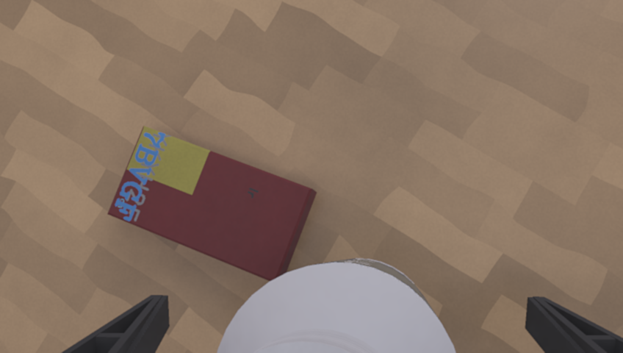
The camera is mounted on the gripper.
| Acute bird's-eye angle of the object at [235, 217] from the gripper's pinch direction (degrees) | 21 |
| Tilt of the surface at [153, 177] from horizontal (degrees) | 0 |
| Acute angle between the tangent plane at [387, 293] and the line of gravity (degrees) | 26 |
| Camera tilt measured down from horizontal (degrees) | 79 |
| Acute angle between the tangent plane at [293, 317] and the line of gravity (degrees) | 26 |
